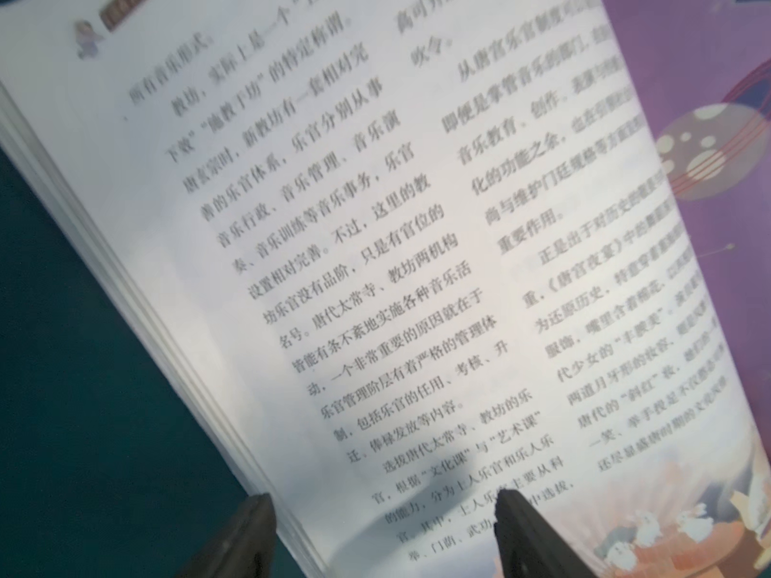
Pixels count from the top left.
Seen from the wrist camera, the book page at column 374, row 193 is offset from the fingertips by 4 mm left.
Pointing the TCP at the book page at column 374, row 193 means moving it in the image up.
